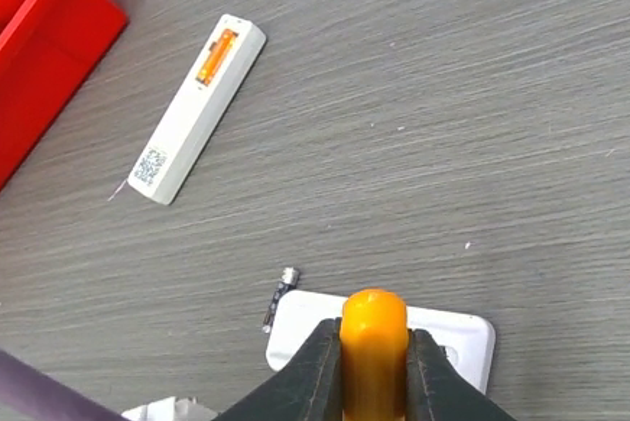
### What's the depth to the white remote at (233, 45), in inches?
16.1 in.

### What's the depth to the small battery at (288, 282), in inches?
13.7 in.

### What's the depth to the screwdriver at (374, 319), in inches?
4.8 in.

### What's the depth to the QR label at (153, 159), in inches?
16.4 in.

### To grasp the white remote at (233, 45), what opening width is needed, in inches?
1.5 in.

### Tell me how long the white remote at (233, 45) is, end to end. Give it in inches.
5.8 in.

